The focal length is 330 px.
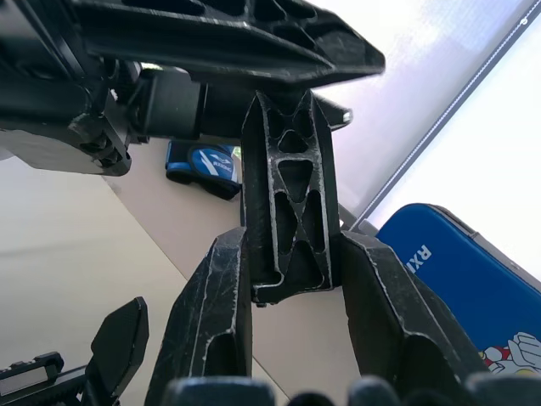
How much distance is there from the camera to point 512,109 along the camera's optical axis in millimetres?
686

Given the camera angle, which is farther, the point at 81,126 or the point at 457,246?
the point at 457,246

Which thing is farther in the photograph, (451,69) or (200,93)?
(451,69)

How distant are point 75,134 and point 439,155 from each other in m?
0.797

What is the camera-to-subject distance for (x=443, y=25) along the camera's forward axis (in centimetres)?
72.4

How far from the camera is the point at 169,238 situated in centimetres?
41.2

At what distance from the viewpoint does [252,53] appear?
74mm

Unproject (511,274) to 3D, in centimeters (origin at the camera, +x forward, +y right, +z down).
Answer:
(42.6, 31.0, 9.2)

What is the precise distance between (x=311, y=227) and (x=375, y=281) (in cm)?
2.9

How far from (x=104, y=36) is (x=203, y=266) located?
0.171ft

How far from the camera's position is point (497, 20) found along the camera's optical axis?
68.2 centimetres

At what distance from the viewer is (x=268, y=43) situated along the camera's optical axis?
0.236 ft

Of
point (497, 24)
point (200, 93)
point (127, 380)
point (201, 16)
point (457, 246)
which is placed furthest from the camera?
point (497, 24)

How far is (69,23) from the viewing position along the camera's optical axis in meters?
0.067

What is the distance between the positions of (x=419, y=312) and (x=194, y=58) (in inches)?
2.71

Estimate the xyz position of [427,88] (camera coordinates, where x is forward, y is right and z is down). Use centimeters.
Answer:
(75.2, 35.8, -26.0)

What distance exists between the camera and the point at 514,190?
682 millimetres

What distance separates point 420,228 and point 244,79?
477 millimetres

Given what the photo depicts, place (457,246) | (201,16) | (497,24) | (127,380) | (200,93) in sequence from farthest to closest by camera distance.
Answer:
(497,24), (457,246), (127,380), (200,93), (201,16)

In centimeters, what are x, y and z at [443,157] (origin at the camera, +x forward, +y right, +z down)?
(74.2, 38.8, -10.2)

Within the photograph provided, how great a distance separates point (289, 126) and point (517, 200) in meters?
0.762

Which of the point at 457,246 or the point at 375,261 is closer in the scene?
the point at 375,261

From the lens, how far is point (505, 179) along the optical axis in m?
0.689
